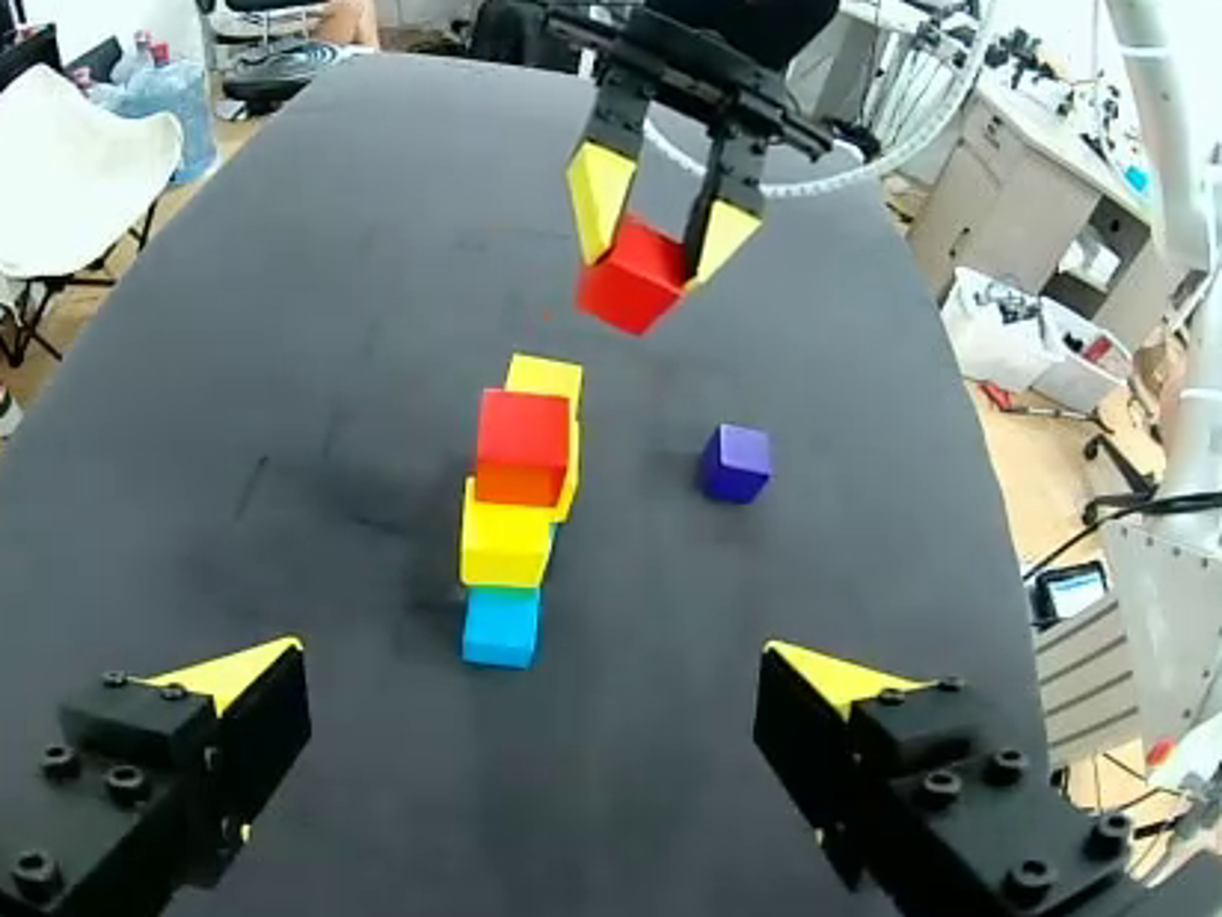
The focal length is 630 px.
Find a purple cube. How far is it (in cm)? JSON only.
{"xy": [734, 467], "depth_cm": 32.3}
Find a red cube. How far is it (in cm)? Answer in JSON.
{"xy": [523, 425], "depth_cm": 21.2}
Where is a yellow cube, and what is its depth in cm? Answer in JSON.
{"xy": [505, 535], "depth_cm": 21.6}
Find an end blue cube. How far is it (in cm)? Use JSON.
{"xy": [505, 615], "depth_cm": 25.7}
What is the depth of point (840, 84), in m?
2.416
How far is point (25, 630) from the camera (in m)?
0.237
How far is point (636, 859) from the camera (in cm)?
22.2
